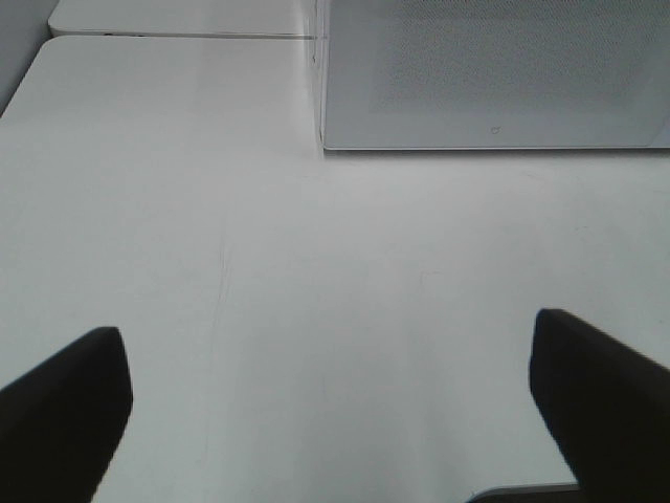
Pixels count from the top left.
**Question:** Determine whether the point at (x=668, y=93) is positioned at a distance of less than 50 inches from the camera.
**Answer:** Yes

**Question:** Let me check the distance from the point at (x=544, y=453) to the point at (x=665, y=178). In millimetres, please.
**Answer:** Roughly 350 millimetres

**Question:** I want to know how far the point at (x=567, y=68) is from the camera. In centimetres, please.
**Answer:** Roughly 48.5 centimetres

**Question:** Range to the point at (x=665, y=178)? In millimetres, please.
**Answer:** Roughly 554 millimetres

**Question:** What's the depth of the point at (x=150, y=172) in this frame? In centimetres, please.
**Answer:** Roughly 52.8 centimetres

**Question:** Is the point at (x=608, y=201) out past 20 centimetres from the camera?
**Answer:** Yes

